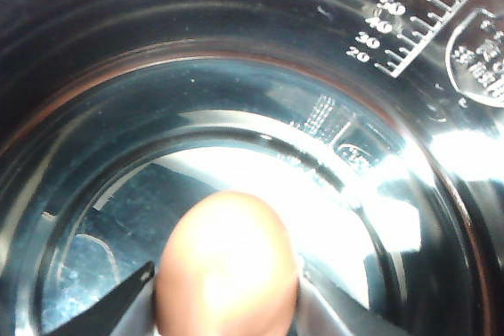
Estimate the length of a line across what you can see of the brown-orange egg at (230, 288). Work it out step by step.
Actual size ≈ 4.2 cm
Edges: (155, 291), (297, 287)
Apparent size = sqrt((297 - 155)^2 + (291 - 287)^2) = 142 px
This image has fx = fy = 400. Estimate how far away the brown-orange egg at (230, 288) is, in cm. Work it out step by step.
Depth = focal length * actual size / apparent size = 400 * 4.2 / 142 = 11.8 cm
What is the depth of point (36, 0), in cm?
11.1
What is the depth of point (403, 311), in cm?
15.3
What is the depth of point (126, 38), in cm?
13.7
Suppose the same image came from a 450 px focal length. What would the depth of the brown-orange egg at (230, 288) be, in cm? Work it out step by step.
Depth = focal length * actual size / apparent size = 450 * 4.2 / 142 = 13.3 cm
